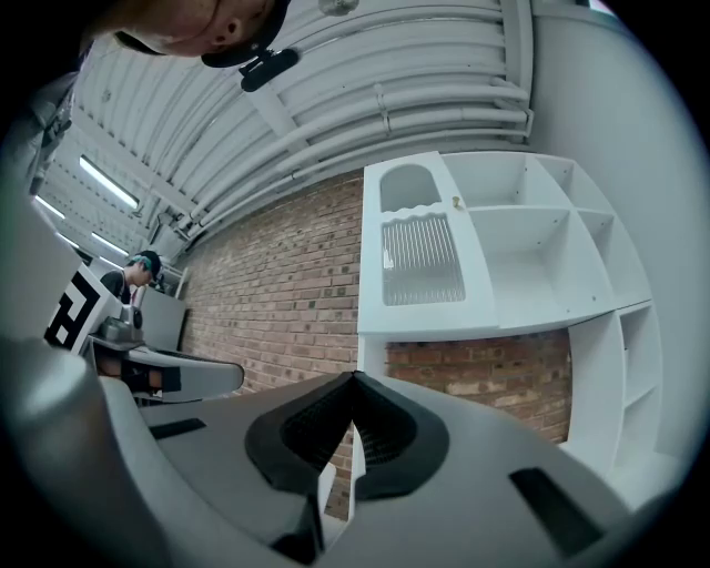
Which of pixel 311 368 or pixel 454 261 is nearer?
pixel 454 261

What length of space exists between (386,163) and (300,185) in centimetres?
112.1

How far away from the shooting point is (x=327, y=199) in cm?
114.4

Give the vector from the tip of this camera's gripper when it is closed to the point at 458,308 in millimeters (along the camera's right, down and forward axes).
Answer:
(221, -11, 207)

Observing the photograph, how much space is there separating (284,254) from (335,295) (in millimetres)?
530

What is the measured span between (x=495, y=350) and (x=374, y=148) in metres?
1.399

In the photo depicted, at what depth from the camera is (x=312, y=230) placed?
1061 mm

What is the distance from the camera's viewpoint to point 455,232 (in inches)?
14.69

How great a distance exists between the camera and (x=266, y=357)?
822 mm

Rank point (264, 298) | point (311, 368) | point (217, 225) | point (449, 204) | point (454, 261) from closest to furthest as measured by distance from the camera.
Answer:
point (454, 261) → point (449, 204) → point (311, 368) → point (264, 298) → point (217, 225)

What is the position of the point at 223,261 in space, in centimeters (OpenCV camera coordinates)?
(-132.3, -27.7, 141.7)

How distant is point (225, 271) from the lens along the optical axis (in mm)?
1322

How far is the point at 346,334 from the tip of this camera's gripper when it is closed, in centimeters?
63.3

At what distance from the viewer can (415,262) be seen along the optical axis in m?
0.402

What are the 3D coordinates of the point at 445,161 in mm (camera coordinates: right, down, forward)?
(360, -511, 527)

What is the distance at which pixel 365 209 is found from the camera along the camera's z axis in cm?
50.7

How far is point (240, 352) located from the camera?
2.984 ft

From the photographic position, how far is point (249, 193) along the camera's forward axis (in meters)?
1.337

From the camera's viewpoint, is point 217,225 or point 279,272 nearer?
point 279,272

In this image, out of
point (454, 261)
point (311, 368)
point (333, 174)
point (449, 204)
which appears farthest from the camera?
point (333, 174)

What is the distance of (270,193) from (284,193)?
162mm

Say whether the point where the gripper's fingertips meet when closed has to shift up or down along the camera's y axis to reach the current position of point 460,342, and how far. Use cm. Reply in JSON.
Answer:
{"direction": "down", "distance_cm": 14.9}

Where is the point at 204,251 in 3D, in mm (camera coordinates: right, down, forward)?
(-2052, -512, 1799)

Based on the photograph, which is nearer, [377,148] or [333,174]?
[377,148]

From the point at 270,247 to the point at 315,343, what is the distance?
0.834 meters

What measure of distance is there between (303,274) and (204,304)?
4.040 feet

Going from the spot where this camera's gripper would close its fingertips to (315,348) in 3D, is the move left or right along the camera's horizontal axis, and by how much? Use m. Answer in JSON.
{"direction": "left", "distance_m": 0.178}
